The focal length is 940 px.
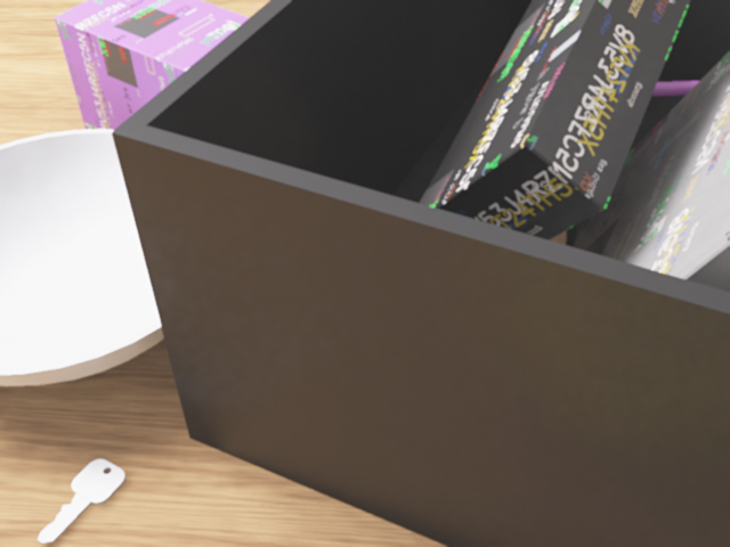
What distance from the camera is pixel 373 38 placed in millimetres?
472

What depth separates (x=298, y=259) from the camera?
318mm

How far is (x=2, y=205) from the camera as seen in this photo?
0.532m

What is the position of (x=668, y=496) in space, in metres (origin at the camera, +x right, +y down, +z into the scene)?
(0.099, 0.073, 0.307)

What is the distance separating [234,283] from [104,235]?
221 millimetres

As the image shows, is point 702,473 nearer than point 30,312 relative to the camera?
Yes

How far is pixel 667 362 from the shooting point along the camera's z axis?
0.271m

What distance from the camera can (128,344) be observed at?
0.416m

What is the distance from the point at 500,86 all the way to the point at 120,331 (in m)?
0.226

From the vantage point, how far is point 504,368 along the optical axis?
1.000 ft

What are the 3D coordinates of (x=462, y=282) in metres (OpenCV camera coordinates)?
(0.030, 0.003, 0.289)

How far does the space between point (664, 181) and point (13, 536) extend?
31.3 centimetres

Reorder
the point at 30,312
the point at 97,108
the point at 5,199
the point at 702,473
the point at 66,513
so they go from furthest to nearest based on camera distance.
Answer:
the point at 97,108, the point at 5,199, the point at 30,312, the point at 66,513, the point at 702,473

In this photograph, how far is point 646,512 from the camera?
1.042ft

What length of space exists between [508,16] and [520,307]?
43.1cm

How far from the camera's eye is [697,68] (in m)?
0.628

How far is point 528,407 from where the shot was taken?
12.26 inches

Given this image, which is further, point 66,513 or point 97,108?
point 97,108

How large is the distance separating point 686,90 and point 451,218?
276mm

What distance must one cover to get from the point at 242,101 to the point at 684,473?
215 mm

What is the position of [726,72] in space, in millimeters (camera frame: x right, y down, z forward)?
(163, -91, 426)

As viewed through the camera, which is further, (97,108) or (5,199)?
(97,108)

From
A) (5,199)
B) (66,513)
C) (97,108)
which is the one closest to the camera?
(66,513)
